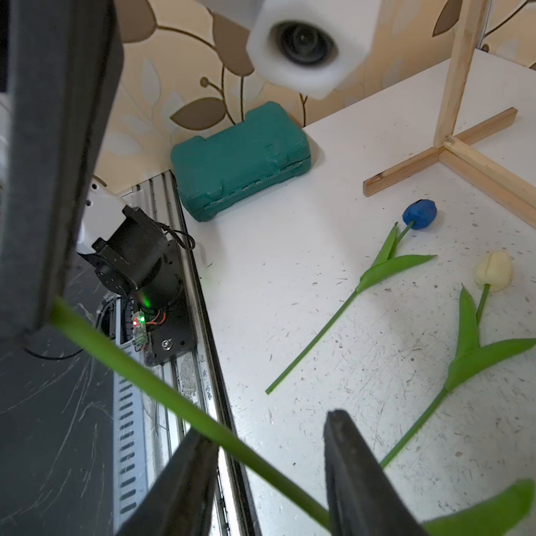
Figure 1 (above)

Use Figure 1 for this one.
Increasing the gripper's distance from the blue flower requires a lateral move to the left.
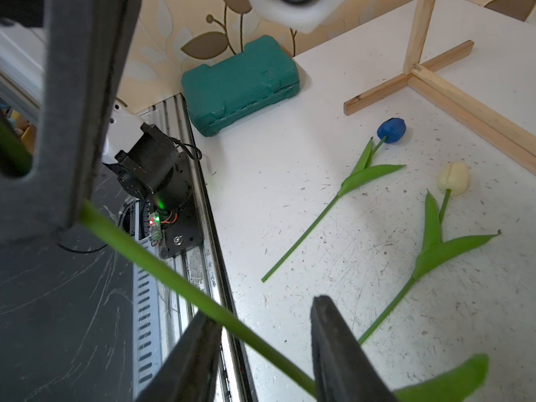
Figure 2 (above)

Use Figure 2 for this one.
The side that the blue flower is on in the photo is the right.
